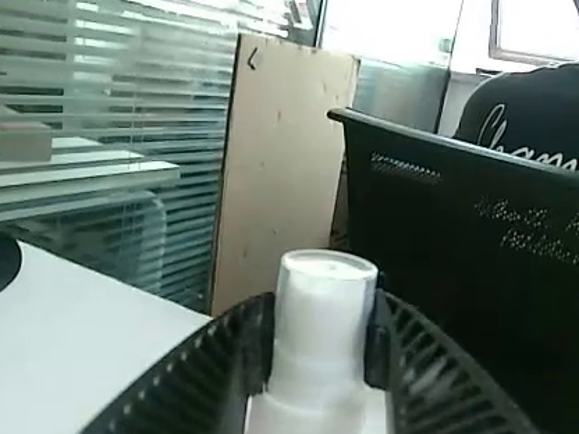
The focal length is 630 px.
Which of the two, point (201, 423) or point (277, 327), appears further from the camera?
point (277, 327)

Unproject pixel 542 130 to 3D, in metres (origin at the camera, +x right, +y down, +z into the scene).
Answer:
(0.301, -0.104, 0.734)

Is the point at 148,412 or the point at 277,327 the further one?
the point at 277,327

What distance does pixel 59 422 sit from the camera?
17.39 inches

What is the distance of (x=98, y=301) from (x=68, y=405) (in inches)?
8.08

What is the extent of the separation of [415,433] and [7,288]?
62.5 cm

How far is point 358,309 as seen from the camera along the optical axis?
13.1cm

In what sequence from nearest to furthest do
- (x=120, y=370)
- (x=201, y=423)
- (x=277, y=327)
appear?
(x=201, y=423) < (x=277, y=327) < (x=120, y=370)

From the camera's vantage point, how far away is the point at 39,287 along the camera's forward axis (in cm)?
66.0

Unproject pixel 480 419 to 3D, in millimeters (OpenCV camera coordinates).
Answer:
(29, 31, 93)

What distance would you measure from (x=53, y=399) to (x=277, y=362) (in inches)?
15.20

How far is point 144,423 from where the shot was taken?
0.095 metres

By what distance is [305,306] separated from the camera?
0.425ft

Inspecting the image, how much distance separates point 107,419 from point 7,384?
430 mm

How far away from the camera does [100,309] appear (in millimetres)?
639

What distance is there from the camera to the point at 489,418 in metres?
0.093

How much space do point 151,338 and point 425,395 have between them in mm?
522

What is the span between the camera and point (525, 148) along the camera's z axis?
74.1 centimetres

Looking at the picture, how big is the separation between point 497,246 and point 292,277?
484 mm

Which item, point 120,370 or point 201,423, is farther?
point 120,370

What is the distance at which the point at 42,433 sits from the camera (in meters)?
0.428

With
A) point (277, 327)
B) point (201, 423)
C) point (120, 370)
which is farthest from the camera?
point (120, 370)

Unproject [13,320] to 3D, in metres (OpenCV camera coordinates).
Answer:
(-0.244, 0.092, 0.576)
